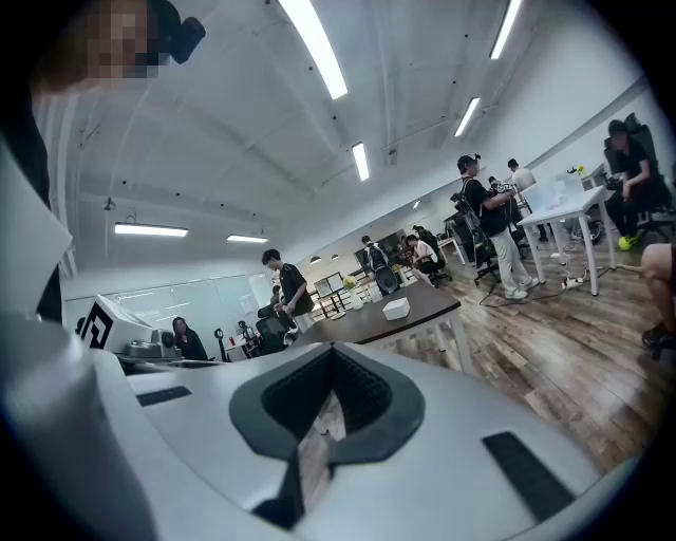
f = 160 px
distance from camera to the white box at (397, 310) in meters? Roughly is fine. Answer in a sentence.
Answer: From where the picture was taken, the white box at (397, 310) is about 0.8 meters away.
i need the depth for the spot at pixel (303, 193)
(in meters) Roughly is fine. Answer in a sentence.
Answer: From where the picture was taken, the spot at pixel (303, 193) is about 4.3 meters away.
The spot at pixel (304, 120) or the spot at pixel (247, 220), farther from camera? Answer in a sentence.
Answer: Between the spot at pixel (304, 120) and the spot at pixel (247, 220), the more distant from the lens is the spot at pixel (247, 220).
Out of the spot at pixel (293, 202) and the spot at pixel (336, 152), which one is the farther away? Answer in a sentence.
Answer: Given the spot at pixel (293, 202) and the spot at pixel (336, 152), the farther one from the lens is the spot at pixel (293, 202).
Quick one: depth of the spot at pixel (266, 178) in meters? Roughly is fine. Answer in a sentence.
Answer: The distance between the lens and the spot at pixel (266, 178) is 3.1 meters.
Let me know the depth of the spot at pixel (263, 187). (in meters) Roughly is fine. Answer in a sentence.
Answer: The spot at pixel (263, 187) has a depth from the camera of 3.4 meters.
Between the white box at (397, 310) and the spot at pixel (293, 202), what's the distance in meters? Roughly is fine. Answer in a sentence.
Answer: The distance separating the white box at (397, 310) and the spot at pixel (293, 202) is roughly 4.5 meters.
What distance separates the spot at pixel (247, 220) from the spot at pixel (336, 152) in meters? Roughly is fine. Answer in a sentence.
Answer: The spot at pixel (336, 152) lies at a distance from the spot at pixel (247, 220) of about 3.0 meters.
